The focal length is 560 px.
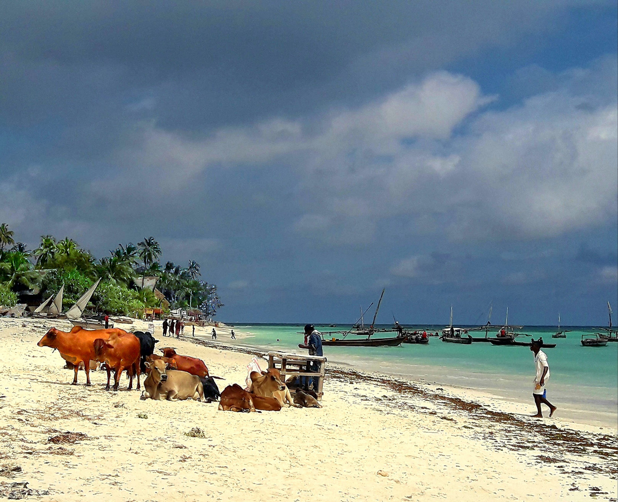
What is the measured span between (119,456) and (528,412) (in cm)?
1296

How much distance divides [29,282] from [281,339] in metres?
33.5

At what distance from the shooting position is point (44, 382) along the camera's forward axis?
1127cm

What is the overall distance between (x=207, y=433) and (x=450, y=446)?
4.21 metres

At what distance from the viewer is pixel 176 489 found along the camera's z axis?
18.5 feet

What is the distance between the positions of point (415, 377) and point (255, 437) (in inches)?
771

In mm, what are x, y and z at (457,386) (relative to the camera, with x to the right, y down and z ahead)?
(6200, 5667, 23391)

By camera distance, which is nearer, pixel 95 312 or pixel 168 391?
pixel 168 391

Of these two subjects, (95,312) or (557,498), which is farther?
(95,312)

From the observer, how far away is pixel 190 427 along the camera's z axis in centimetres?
843

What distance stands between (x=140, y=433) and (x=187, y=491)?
7.70 ft

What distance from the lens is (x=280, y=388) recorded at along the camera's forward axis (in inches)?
456

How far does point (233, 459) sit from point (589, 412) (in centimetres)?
1559

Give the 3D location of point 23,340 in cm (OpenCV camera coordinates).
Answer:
(-1097, 346, 2161)

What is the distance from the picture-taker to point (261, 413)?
10.7m

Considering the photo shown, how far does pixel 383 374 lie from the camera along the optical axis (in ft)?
87.3

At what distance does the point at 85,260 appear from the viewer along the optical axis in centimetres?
6650

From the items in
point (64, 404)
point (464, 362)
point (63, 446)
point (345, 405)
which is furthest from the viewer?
point (464, 362)

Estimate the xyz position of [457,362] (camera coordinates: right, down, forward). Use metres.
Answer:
(11.07, 8.32, 41.75)

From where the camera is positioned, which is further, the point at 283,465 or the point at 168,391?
the point at 168,391

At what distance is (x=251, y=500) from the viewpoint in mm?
5672

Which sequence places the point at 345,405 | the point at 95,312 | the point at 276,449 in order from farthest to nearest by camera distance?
the point at 95,312
the point at 345,405
the point at 276,449

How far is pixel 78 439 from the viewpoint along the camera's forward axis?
22.9ft
